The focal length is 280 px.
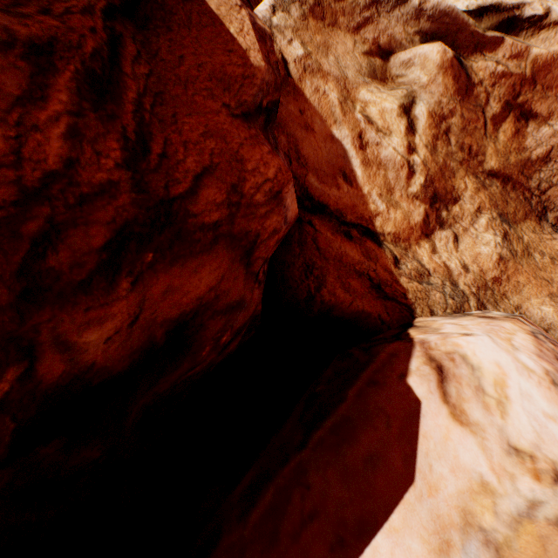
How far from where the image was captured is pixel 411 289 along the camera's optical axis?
24.5ft

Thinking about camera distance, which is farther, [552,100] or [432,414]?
[552,100]

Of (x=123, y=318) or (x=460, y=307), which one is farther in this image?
(x=460, y=307)

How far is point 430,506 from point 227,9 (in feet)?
23.4

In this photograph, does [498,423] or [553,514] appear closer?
[553,514]

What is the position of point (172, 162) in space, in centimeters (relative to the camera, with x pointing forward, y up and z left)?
(311, 130, 119)

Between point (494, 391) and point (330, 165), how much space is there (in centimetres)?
587

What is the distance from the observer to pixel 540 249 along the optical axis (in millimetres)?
8508

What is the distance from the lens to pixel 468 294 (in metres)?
7.86

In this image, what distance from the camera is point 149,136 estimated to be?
298 centimetres

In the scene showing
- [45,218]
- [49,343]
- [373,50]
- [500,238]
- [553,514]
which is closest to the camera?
[45,218]

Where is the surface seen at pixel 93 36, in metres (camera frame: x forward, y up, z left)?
(2.61, 2.27, 1.73)

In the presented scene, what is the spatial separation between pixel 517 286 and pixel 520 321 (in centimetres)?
169

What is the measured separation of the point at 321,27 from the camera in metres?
7.12

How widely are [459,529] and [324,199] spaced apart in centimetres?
638

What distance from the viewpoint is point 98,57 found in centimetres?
256

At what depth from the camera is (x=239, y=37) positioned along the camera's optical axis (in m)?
3.87

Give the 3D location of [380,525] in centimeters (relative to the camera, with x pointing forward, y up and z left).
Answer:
(340, -300, -124)

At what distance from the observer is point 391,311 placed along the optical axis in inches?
282

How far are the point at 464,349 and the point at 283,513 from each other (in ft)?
13.3

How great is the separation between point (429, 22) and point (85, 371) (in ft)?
34.2

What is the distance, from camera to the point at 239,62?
12.4 feet

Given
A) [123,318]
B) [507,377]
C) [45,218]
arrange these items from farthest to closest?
[507,377], [123,318], [45,218]
